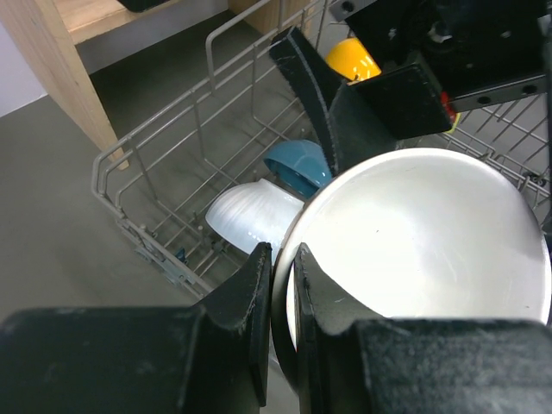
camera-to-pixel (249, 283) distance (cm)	9.7
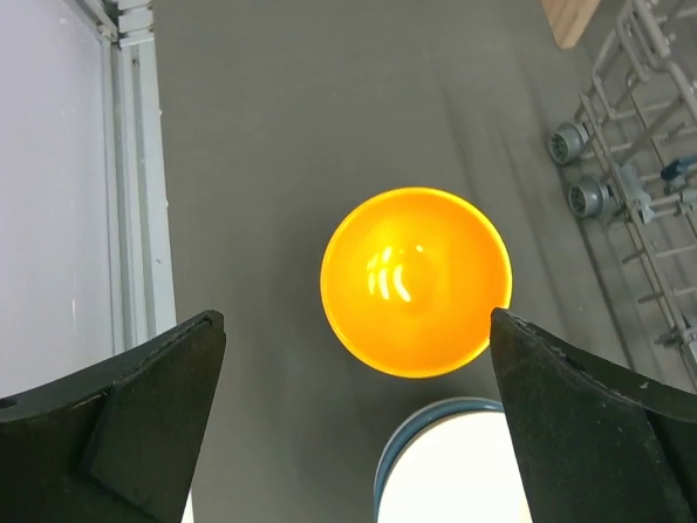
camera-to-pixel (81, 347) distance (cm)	39.4
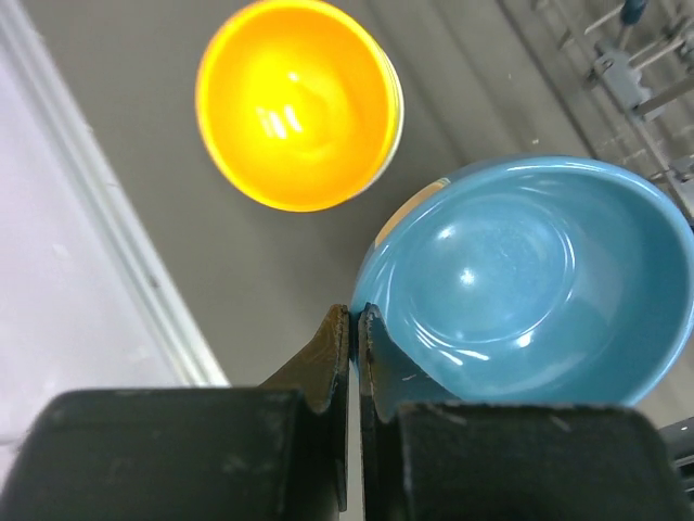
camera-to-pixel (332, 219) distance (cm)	33.9
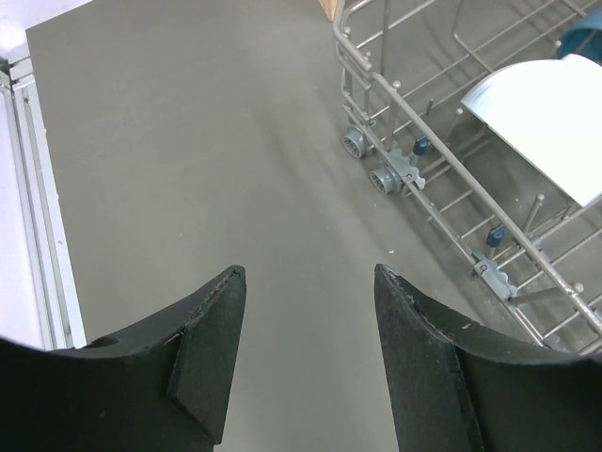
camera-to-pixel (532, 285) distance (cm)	32.2
